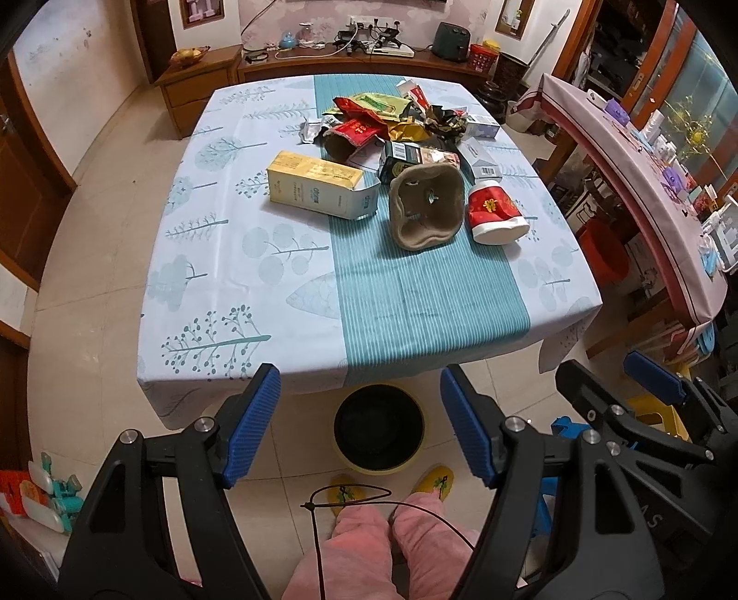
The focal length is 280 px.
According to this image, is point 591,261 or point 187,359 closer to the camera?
point 187,359

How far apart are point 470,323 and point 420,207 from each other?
6.14 inches

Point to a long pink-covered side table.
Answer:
[646, 185]

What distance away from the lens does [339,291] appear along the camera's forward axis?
0.984ft

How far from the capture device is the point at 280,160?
31.3 centimetres

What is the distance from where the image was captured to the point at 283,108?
453 mm

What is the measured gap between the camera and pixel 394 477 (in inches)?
29.78

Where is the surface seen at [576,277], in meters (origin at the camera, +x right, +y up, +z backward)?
(0.330, 0.021, -0.347)

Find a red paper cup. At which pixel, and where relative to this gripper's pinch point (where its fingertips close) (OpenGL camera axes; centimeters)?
[496,215], offset (17.3, 13.2, -19.7)

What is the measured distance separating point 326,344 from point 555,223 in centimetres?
41.7

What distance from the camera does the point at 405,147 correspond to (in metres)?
0.345

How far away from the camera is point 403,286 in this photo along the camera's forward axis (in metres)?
0.309

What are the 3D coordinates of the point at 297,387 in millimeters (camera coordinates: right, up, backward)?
(-70, -103, -286)

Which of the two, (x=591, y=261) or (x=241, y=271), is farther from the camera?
(x=591, y=261)

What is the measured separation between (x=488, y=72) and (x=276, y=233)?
223.3 cm

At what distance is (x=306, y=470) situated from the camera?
0.749m

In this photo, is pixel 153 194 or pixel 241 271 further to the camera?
pixel 153 194

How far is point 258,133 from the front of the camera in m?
0.411

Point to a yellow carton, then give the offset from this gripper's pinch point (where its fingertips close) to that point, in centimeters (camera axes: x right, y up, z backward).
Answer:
(318, 189), offset (-5.1, 15.2, -18.1)

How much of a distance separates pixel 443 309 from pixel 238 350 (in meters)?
0.221

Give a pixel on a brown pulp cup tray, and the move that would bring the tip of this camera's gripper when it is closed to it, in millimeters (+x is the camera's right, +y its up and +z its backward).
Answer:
(427,213), offset (82, 134, -215)
